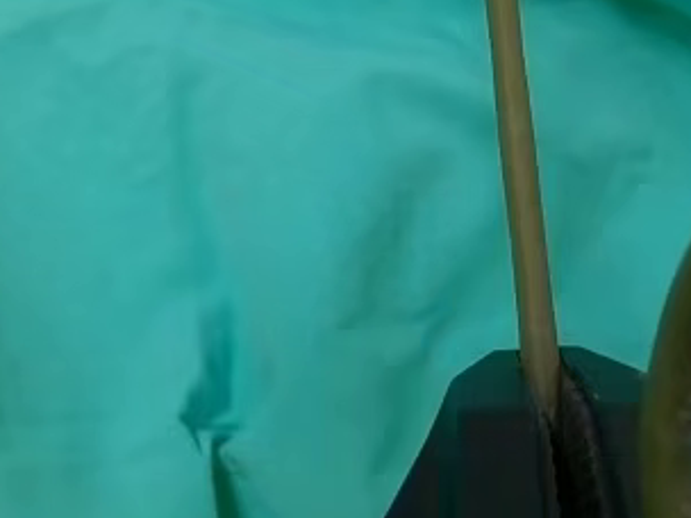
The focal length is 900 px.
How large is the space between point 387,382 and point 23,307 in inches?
2.58

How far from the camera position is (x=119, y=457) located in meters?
0.153

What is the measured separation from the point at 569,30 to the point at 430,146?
1.63 inches

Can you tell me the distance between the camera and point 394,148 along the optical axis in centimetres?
15.6

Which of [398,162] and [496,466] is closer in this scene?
[496,466]

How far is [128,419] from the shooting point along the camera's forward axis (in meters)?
0.154

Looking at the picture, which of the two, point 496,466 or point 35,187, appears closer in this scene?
point 496,466

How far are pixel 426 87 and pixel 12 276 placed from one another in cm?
8.0

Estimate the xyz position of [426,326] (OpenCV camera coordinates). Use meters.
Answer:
(0.014, 0.012, 0.154)

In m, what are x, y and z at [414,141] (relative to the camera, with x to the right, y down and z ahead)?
(0.012, -0.020, 0.157)

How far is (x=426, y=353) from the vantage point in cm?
15.3

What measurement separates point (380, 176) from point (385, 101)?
0.60 inches

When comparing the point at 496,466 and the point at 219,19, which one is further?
the point at 219,19

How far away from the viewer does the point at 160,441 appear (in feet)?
0.497

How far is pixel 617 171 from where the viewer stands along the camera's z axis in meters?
0.168

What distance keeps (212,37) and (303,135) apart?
0.032m

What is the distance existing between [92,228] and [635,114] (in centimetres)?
10.3

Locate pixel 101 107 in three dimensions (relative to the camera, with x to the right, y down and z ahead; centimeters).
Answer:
(-4.4, -2.8, 17.2)

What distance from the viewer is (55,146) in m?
0.170

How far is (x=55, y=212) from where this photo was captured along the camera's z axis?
0.166 m

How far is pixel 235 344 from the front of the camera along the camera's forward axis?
155 millimetres
